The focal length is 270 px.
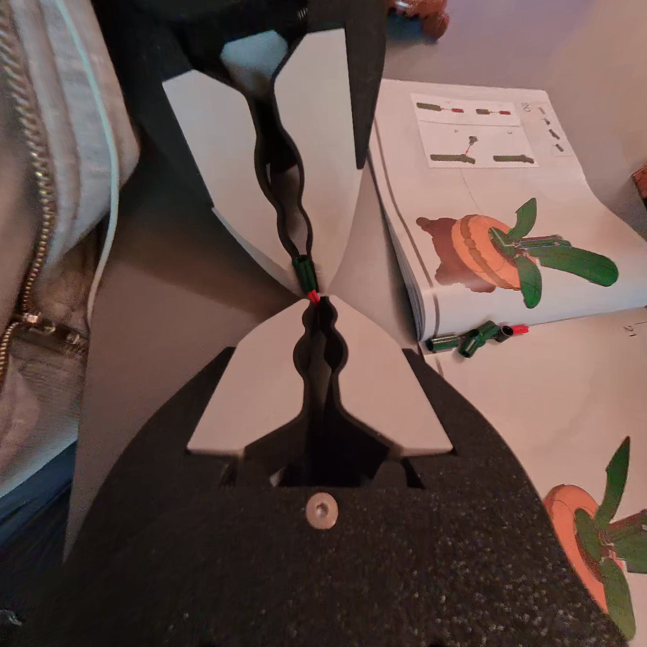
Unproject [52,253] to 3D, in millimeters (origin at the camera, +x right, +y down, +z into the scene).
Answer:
(-116, -30, 116)

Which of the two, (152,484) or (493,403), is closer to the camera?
(152,484)

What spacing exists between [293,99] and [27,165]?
0.097 meters

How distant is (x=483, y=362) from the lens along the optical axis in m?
0.157

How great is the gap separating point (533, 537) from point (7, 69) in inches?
6.75

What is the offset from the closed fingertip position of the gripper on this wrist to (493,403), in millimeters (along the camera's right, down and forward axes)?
(96, 55, 8)

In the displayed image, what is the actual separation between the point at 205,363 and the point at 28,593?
0.217 meters

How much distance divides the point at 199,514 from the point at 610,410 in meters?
0.226

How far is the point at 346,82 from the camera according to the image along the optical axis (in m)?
0.094

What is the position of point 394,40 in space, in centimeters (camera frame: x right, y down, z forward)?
(5.7, -22.8, 21.8)

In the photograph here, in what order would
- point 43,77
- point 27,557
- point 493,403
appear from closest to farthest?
point 43,77 < point 493,403 < point 27,557

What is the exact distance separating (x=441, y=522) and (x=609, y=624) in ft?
0.084

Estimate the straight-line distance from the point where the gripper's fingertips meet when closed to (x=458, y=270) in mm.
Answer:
85

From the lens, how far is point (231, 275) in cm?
14.5

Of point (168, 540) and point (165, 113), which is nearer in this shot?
point (168, 540)

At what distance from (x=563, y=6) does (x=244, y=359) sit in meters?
0.474

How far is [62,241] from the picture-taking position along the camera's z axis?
116 mm

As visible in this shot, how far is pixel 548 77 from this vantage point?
24.2cm

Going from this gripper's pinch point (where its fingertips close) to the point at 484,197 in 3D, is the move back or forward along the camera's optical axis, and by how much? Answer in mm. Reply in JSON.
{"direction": "forward", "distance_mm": 46}

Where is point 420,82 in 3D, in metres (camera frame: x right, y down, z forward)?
(0.075, -0.187, 0.210)

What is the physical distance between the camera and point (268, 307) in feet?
0.472

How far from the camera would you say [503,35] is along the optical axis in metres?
0.246

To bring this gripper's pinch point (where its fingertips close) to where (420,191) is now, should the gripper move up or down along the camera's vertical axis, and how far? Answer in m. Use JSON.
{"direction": "up", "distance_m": 0.077}

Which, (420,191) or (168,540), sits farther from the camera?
(420,191)

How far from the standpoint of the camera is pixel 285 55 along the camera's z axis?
90mm

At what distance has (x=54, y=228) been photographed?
11.0 centimetres

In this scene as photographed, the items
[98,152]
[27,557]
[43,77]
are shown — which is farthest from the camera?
[27,557]
